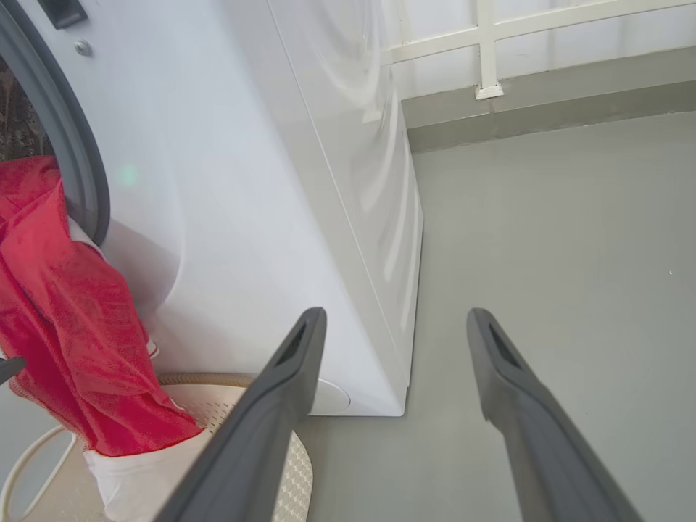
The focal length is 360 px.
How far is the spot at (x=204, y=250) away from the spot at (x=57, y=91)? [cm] Approximately 13.3 cm
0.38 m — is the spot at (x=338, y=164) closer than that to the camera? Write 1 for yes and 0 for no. 1
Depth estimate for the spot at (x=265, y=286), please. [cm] Approximately 30.6 cm
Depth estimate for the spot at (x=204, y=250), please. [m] Approximately 0.292 m
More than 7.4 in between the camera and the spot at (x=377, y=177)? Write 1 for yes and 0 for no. 1
